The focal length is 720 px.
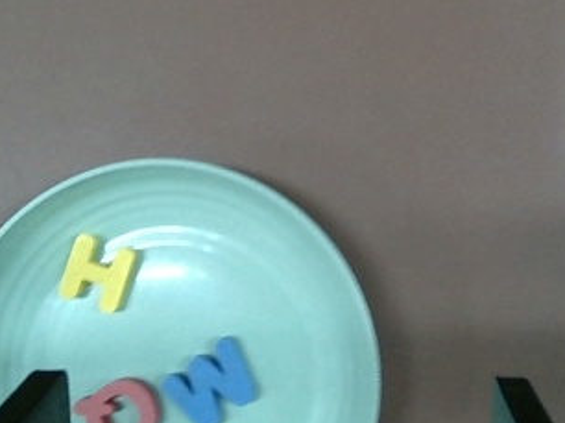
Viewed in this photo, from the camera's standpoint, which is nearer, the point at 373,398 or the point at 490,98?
the point at 373,398

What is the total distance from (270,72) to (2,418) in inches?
9.63

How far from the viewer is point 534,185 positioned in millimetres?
343

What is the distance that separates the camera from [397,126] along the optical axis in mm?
349

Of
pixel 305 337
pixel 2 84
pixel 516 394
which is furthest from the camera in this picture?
pixel 2 84

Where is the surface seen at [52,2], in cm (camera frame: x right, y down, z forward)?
(-11.8, -10.8, 36.6)

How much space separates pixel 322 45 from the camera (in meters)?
0.35

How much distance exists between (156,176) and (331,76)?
0.10 meters

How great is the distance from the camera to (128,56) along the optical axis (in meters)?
0.36

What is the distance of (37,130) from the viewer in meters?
0.36

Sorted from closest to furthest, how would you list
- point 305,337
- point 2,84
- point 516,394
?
1. point 516,394
2. point 305,337
3. point 2,84

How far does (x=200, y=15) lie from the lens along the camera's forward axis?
359 millimetres

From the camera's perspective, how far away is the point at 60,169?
364 mm

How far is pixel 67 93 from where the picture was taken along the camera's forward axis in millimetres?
364

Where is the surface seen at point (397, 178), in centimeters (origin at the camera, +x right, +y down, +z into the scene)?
(5.7, -1.7, 34.9)

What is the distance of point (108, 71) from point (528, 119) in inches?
8.35

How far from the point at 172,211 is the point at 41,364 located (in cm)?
9.6

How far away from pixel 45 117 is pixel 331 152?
0.14m

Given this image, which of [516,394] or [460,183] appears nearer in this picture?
[516,394]

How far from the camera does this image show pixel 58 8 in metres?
0.37

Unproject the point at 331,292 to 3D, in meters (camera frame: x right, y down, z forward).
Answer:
(0.023, 0.037, 0.333)

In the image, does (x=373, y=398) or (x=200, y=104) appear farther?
(x=200, y=104)

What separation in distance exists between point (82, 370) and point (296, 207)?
0.13 metres
